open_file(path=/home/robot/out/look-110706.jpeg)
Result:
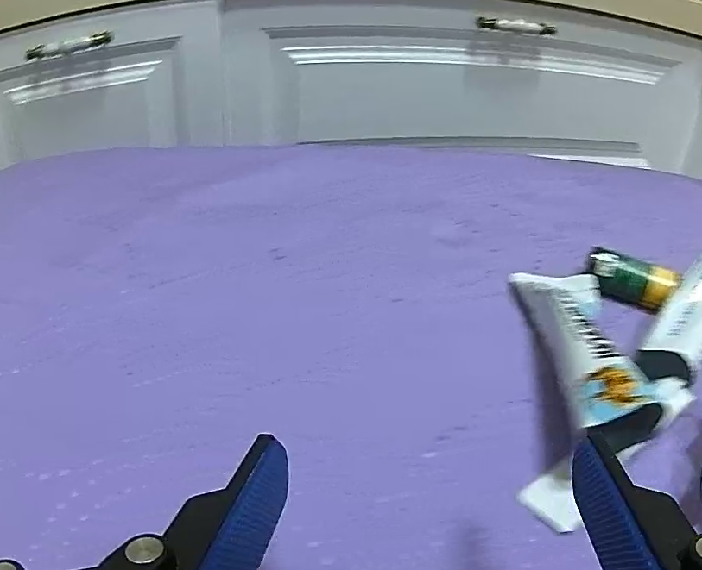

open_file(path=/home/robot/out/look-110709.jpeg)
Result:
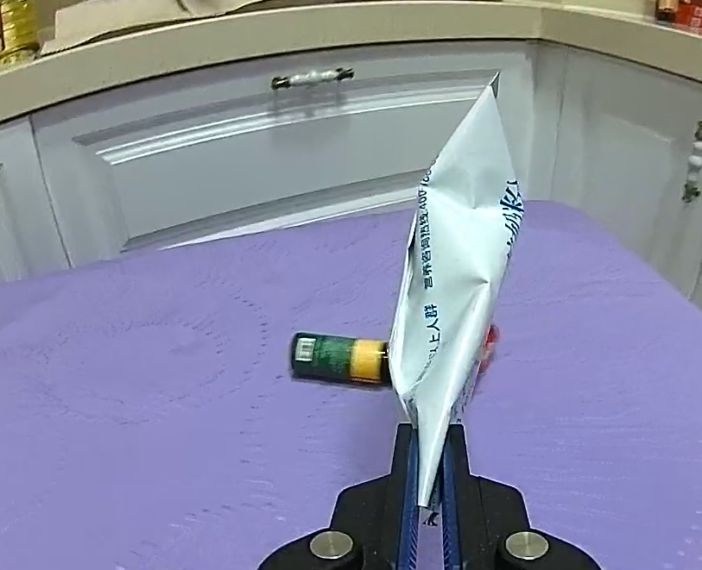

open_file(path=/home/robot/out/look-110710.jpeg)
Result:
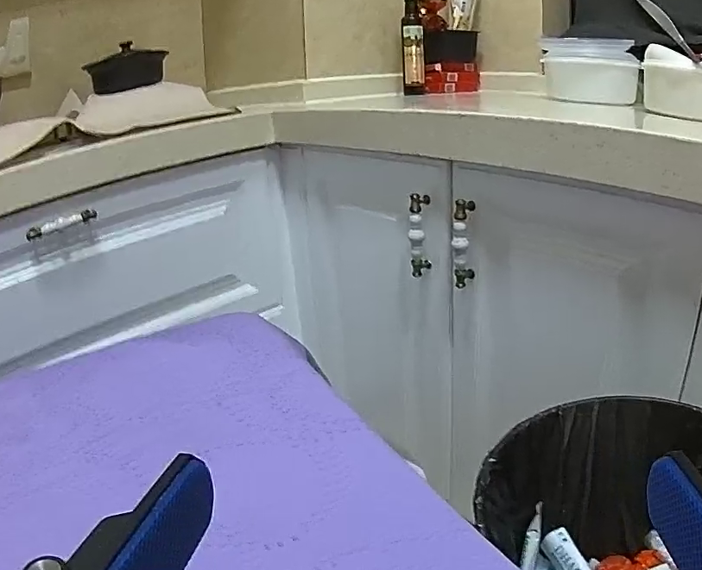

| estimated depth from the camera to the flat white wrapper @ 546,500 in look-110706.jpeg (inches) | 6.7 |
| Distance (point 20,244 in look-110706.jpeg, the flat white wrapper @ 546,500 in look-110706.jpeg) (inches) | 13.7 |
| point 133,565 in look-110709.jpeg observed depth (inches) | 8.0 |
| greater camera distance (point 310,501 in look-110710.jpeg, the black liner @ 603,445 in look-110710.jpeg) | black liner @ 603,445 in look-110710.jpeg |
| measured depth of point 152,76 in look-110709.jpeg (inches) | 24.9 |
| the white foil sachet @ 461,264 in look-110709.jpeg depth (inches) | 5.3 |
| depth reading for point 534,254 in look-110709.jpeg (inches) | 15.7 |
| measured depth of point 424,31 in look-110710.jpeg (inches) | 41.3 |
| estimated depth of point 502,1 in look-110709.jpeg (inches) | 30.8 |
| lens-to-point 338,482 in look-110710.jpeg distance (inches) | 12.0 |
